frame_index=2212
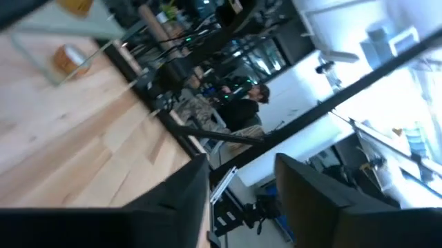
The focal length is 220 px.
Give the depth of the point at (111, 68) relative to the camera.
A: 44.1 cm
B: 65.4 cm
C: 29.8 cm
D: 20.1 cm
B
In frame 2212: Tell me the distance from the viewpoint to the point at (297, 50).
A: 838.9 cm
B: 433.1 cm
B
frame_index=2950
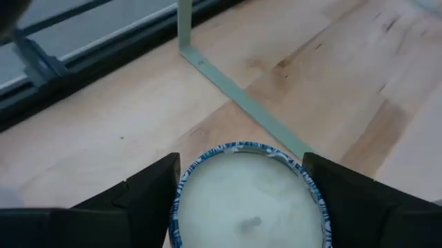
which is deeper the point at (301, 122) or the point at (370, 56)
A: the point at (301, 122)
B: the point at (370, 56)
B
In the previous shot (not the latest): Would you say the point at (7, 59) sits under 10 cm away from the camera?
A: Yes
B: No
B
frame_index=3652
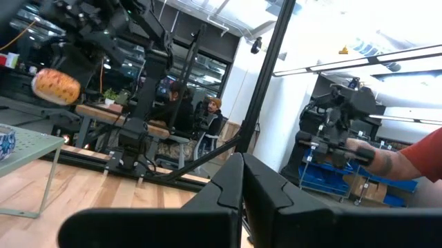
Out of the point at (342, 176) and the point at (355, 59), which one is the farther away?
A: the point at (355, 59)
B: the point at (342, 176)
B
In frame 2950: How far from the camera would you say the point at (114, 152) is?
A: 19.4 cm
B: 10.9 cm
A
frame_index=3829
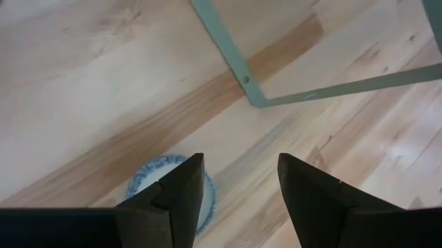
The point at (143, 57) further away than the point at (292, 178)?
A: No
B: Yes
B
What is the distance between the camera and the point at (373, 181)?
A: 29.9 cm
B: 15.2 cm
A
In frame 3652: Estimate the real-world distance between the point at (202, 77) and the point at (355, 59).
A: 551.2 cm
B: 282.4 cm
B
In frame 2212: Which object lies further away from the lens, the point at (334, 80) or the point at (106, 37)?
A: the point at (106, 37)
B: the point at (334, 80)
B
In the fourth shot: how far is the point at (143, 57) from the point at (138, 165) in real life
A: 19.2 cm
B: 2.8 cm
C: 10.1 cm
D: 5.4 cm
C
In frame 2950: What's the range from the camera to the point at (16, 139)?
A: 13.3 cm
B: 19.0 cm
B
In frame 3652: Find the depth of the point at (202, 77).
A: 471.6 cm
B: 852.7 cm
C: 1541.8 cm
A
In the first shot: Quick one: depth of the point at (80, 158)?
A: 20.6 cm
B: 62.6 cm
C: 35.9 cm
C
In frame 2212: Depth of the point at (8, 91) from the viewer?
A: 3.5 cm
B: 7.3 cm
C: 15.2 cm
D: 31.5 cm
D
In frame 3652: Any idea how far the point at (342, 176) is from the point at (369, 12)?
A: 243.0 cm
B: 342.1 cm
B
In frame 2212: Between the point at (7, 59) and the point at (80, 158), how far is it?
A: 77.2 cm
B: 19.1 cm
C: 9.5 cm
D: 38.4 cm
B
